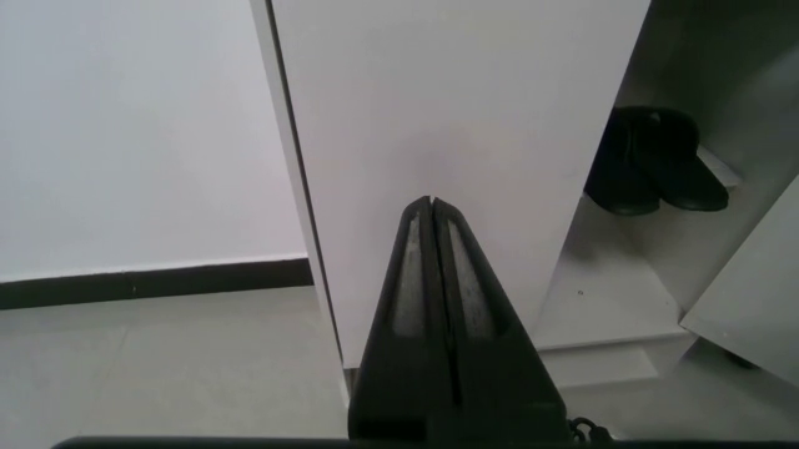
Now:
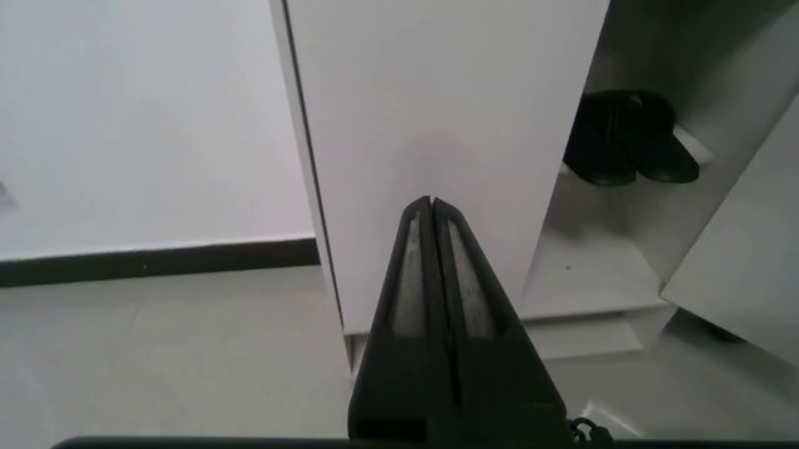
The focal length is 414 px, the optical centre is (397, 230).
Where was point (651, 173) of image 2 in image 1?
[675, 200]
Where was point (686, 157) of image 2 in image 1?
[713, 184]
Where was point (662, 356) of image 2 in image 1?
[679, 385]
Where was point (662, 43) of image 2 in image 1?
[681, 55]
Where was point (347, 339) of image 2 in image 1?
[346, 372]
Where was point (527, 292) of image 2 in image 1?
[541, 320]
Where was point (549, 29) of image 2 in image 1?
[573, 52]
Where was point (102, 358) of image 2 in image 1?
[87, 388]
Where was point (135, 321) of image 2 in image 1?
[122, 346]
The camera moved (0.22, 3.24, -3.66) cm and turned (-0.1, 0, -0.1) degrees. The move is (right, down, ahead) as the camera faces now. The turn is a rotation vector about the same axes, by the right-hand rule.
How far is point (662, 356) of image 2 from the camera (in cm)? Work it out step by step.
Same point in image 1: (679, 385)
Lens distortion: small
With the camera's turn undone = (679, 385) rotated by (0.1, 0, 0.1) degrees = (679, 385)
Disparity in y = 385 - 356 = 29 px
Pixels from centre = 385 - 230 = 155 px
Depth = (focal length * move down - pixels from centre * move ahead) / disparity = (414 * 3.24 - 155 * (-3.66)) / 29 = (1341.36 - (-567.3)) / 29 = 1908.66 / 29 = 65.8 cm
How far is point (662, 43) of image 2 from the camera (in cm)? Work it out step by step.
Same point in image 1: (681, 55)
Lens distortion: small
With the camera's turn undone = (681, 55) rotated by (0.1, 0, 0.1) degrees = (682, 55)
Disparity in x = 682 - 662 = 20 px
Pixels from centre = 682 - 397 = 285 px
Depth = (focal length * move right - pixels from centre * move ahead) / disparity = (414 * 0.22 - 285 * (-3.66)) / 20 = (91.08 - (-1043.1)) / 20 = 1134.18 / 20 = 56.7 cm
